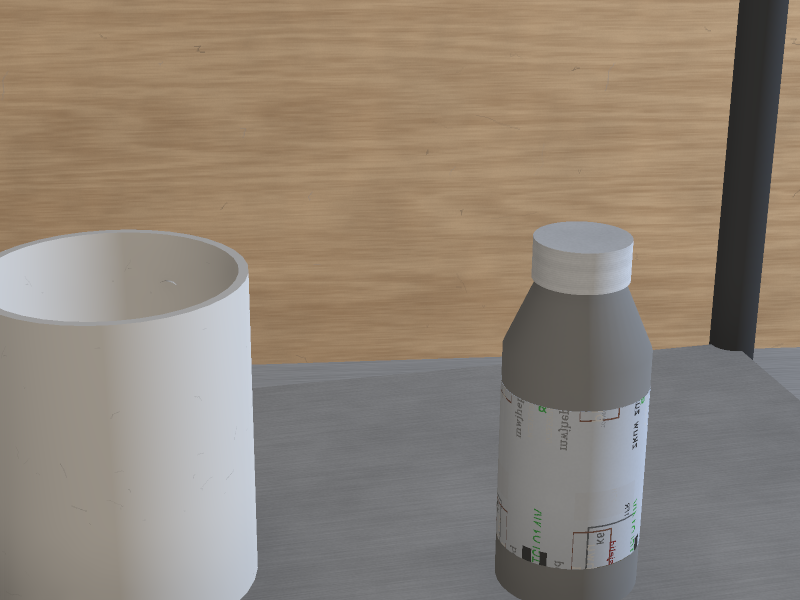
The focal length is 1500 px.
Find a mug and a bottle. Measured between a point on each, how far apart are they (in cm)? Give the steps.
Mug: pixel (126, 419), depth ≈ 42.7 cm
Bottle: pixel (573, 421), depth ≈ 44.8 cm
Offset in the image plane ≈ 13.0 cm
Depth offset = 44.8 - 42.7 = 2.1 cm
Straight-line distance = sqrt(offset in the image plane^2 + depth offset^2) = sqrt(13.0^2 + 2.1^2) = 13.2 cm
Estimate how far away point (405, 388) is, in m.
0.627
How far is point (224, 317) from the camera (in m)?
0.438
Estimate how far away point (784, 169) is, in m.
1.004
